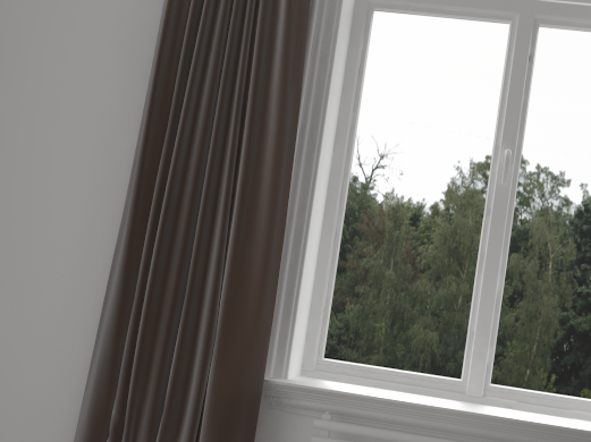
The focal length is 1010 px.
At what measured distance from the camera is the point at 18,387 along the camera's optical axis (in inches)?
120

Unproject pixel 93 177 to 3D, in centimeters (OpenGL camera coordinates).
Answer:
(-62, 13, -308)

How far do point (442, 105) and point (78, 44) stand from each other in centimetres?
118

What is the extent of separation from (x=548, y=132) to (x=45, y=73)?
5.25ft

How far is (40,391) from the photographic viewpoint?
3.03m

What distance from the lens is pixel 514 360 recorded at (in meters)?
3.19

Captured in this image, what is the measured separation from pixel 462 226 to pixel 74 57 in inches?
52.6

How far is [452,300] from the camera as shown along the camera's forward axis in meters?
3.24

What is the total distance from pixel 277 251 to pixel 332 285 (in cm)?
48

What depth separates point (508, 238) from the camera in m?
3.21

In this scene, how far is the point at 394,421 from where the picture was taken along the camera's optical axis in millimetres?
2838

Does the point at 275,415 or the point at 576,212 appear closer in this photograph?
the point at 275,415

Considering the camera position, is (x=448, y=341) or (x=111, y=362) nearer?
(x=111, y=362)

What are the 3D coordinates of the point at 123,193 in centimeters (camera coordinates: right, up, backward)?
(-52, 8, -306)

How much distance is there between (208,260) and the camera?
2876mm

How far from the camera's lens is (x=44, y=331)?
3.05 m

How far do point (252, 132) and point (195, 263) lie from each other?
0.41 meters

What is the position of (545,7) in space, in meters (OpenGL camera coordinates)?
(0.80, 0.69, -3.26)

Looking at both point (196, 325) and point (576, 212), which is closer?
point (196, 325)

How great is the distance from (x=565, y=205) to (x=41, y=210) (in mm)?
1647

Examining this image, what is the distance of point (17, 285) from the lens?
3.07 meters
